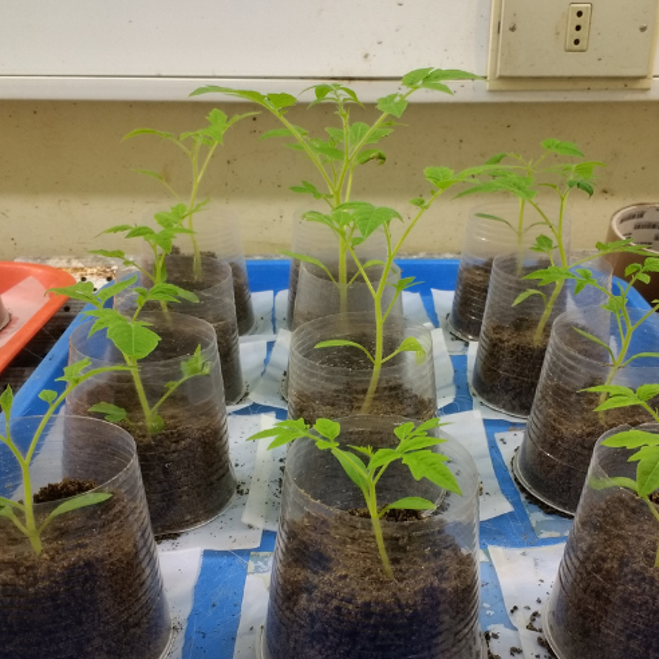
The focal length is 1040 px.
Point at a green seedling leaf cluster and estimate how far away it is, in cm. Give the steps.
Position in the image: (375, 464)
Edge pixels: (255, 434), (461, 493)
Apparent size = sqrt((461 - 255)**2 + (493 - 434)**2) = 214 px
Actual size ~ 7.9 cm
Distance = focal length * actual size / apparent size = 1040 * 7.9 / 214 = 38.4 cm
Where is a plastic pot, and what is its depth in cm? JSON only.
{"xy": [363, 610], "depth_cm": 38.9}
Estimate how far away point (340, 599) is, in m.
0.392
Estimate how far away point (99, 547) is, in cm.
40.4
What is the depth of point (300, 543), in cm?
40.6
